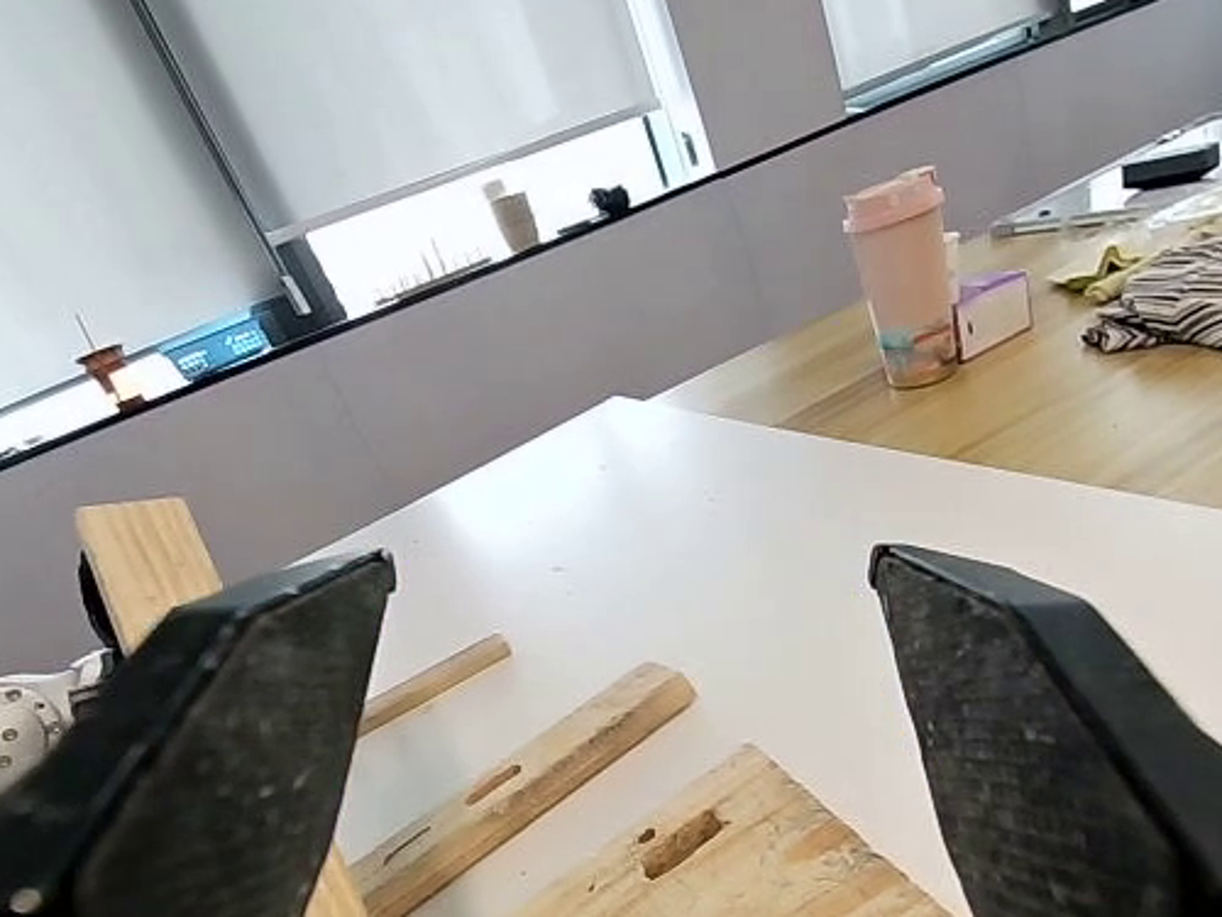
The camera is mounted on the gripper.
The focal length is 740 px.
Measure the cup at x=890, y=216 for me, longest side.
A) 4.6 inches
B) 7.1 inches
C) 11.1 inches
B
